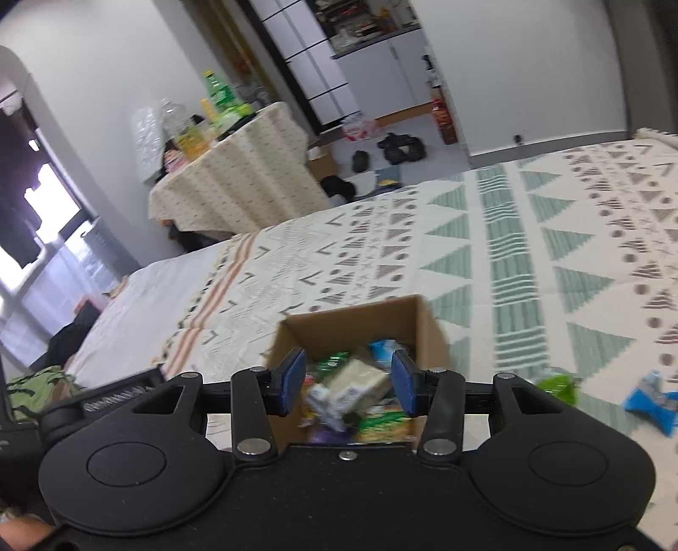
How far apart, point to point, are the green packet located at (559, 388) and the pale packet located at (360, 381)? (Unit: millimetres)
171 millimetres
Which would the camera see as farther away: the pale packet located at (360, 381) or the green packet located at (559, 388)?
The pale packet
Can you tell me whether point (553, 163) or the cloth-draped table located at (237, 169) is closer to the camera?
Point (553, 163)
From the camera's viewpoint, is point (409, 17) closer in than point (296, 321)? (yes/no)
No
